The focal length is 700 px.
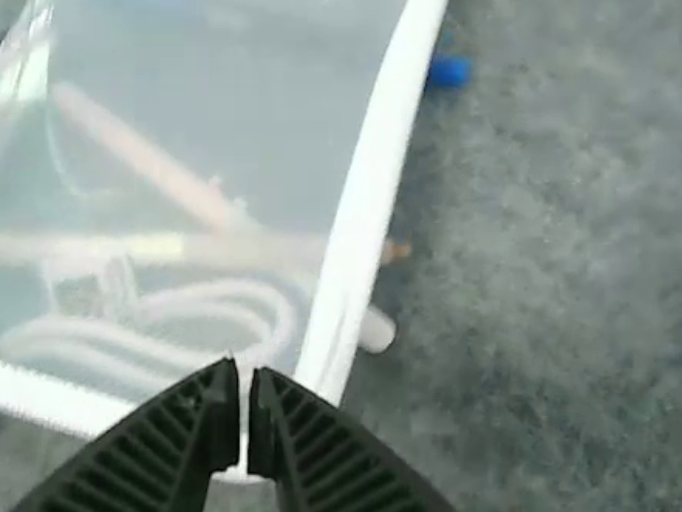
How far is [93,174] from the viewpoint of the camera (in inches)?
9.08

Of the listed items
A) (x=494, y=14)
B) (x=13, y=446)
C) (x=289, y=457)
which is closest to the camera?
(x=289, y=457)

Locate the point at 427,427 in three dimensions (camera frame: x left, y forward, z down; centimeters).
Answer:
(-2.6, 21.5, 5.3)

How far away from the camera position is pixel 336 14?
254mm

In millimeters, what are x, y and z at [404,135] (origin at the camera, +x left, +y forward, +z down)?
(-18, 206, -35)

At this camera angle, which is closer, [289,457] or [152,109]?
[289,457]

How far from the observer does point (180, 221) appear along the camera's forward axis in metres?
0.23

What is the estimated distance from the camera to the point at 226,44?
0.813ft

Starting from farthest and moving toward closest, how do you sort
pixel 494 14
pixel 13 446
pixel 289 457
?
pixel 494 14
pixel 13 446
pixel 289 457

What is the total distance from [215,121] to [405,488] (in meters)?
0.17

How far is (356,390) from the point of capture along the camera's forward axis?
217 millimetres

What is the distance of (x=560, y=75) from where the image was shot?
252 mm

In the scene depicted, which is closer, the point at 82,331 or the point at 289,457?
the point at 289,457

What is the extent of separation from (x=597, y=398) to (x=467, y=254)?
0.06 meters

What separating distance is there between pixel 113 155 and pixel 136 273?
42mm

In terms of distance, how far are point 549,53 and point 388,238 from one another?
3.57 inches

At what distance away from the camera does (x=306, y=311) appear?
22.0cm

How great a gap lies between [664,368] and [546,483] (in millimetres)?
52

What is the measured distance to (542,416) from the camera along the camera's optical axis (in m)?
0.22

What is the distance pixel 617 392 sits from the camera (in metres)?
0.22

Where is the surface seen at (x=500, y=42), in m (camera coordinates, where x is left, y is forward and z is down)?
(-0.056, 0.254, -0.076)

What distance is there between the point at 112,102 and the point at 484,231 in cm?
13.4

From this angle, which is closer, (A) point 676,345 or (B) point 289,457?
(B) point 289,457
